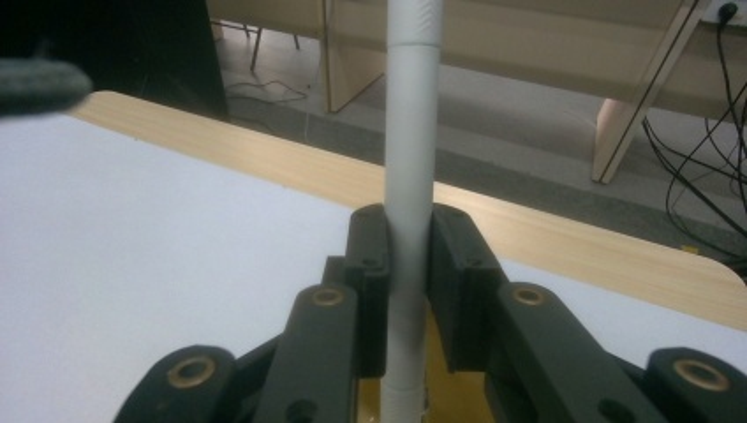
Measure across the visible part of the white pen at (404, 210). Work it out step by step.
Actual size ~ 1.1 cm
Edge pixels: (384, 210), (430, 212)
Apparent size = sqrt((430 - 384)**2 + (212 - 210)**2) = 46 px
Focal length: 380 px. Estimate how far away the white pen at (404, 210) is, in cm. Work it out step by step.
Distance = focal length * actual size / apparent size = 380 * 1.1 / 46 = 9.1 cm
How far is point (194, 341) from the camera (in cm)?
25.1
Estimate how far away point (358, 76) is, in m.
1.868
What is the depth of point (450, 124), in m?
1.777
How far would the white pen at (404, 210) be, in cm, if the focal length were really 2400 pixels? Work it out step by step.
Distance = focal length * actual size / apparent size = 2400 * 1.1 / 46 = 57.4 cm
